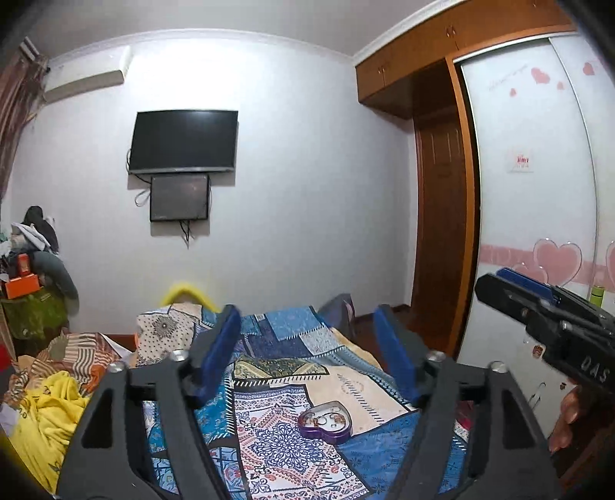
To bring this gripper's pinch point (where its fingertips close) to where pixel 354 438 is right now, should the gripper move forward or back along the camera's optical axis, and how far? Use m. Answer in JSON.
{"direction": "forward", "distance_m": 0.185}

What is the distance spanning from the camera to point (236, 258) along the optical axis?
1559 mm

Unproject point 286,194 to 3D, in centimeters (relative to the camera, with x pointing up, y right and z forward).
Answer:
(38.2, -15.0, 166.0)

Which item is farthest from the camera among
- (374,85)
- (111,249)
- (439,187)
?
(439,187)

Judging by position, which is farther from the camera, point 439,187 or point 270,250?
point 439,187

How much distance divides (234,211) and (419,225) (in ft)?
5.576

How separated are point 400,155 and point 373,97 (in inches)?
25.80

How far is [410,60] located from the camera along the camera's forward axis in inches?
46.49

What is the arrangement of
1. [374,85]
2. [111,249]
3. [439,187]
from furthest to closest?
[439,187], [374,85], [111,249]

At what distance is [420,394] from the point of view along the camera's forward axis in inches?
2.64

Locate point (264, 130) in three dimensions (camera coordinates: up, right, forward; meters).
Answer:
(0.841, -0.311, 1.531)

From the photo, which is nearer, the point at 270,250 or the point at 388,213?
the point at 270,250

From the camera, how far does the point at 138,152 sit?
1.124 meters

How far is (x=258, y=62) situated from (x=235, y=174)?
970 mm

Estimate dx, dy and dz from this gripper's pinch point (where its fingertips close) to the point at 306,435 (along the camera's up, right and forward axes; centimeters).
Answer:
(-30.7, -0.2, 20.0)

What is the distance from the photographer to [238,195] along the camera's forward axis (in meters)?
1.517

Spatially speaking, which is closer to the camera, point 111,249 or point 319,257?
point 111,249

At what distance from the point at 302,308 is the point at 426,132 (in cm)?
204.4

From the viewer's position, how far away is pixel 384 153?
2.011m

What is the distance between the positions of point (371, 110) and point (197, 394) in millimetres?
2360

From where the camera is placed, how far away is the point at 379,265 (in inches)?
83.32

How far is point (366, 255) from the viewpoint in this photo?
2034 mm

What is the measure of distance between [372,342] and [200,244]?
58.95 inches

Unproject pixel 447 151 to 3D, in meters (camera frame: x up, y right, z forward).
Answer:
(0.866, 1.255, 1.728)

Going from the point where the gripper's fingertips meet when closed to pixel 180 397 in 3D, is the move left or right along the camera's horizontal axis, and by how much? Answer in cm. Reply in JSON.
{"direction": "left", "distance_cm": 4.3}

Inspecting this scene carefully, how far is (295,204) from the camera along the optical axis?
1.698 metres

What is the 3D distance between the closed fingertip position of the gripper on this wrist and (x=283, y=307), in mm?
1682
